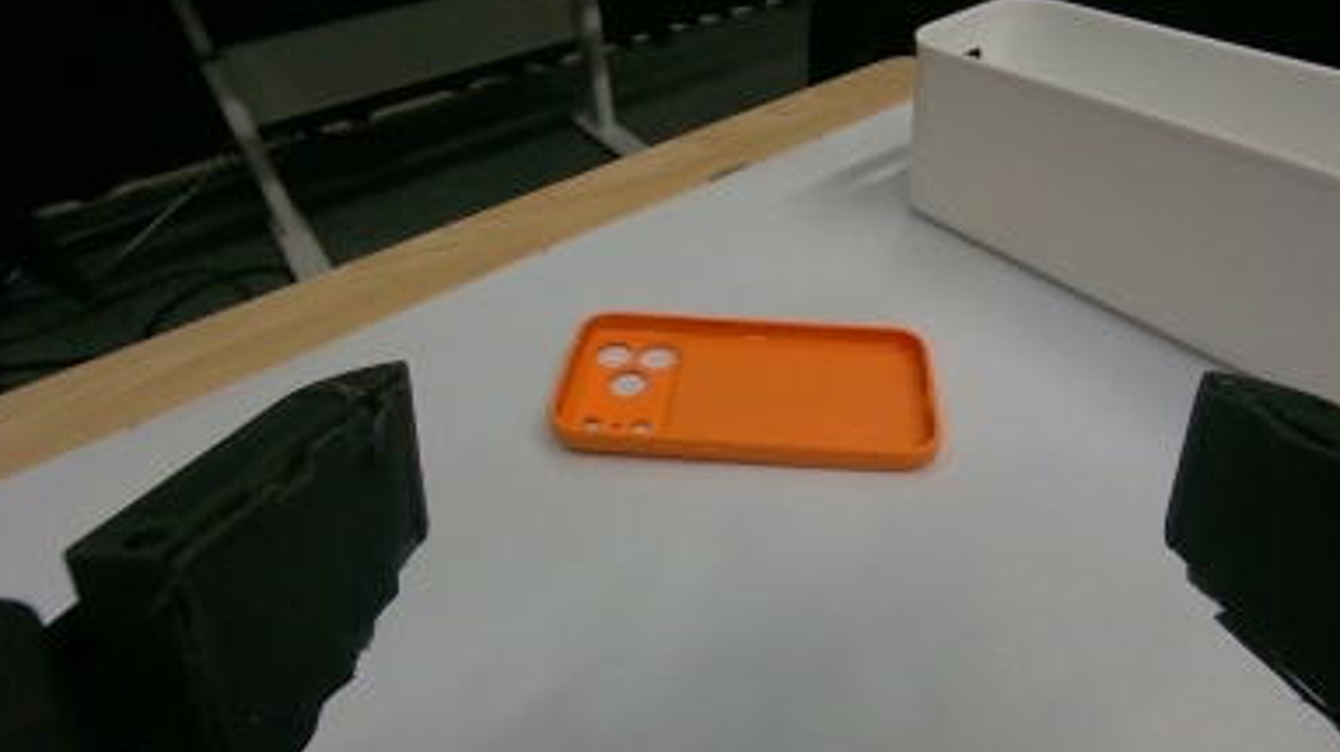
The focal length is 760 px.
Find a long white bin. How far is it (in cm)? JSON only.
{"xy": [1215, 180], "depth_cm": 28.3}
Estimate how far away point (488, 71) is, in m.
2.048
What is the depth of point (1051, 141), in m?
0.328
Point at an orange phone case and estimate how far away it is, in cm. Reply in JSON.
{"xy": [711, 389], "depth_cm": 31.8}
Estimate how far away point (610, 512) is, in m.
0.274
